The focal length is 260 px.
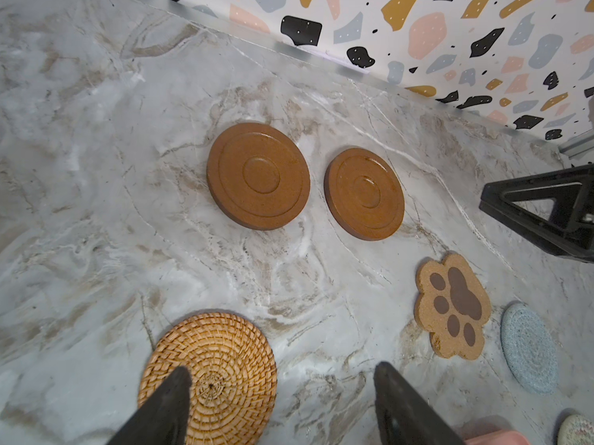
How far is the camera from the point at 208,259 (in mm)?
233

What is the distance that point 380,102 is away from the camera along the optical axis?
0.396 metres

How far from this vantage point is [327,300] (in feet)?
0.886

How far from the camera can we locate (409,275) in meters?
0.326

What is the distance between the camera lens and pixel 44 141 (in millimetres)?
206

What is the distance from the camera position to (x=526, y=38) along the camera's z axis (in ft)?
1.324

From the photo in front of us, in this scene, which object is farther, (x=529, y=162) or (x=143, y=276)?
(x=529, y=162)

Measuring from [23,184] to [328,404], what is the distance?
305mm

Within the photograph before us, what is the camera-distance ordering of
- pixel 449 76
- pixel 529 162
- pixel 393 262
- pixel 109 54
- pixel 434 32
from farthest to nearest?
pixel 529 162
pixel 449 76
pixel 434 32
pixel 393 262
pixel 109 54

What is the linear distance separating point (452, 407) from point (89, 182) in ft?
1.370

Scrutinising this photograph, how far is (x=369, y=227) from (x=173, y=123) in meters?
0.231

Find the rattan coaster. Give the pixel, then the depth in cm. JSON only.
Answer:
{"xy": [209, 380], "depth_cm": 20.3}

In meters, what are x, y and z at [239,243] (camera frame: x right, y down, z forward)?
(-0.056, 0.020, 0.249)

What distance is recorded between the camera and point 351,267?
0.294 m

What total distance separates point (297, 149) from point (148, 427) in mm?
264

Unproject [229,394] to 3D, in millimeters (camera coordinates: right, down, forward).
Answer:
(-54, 129, 207)

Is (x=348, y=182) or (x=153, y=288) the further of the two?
(x=348, y=182)

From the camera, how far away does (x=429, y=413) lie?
0.232 feet
